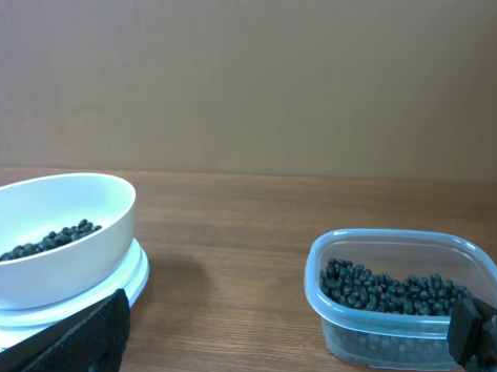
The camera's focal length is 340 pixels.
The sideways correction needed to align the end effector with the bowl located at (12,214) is 29.9 centimetres left.
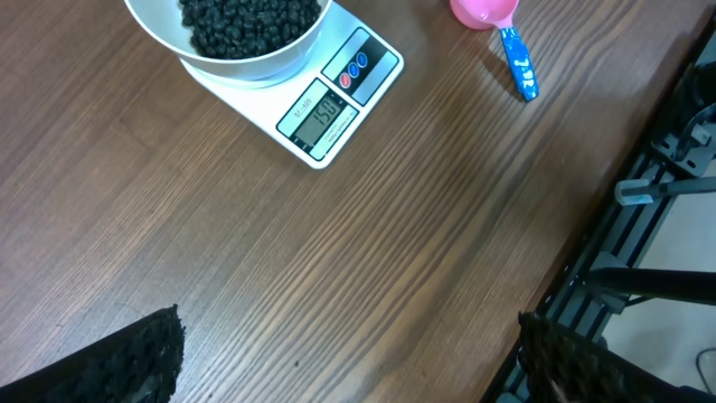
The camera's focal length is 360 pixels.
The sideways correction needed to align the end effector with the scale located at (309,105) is 4.9 centimetres left.
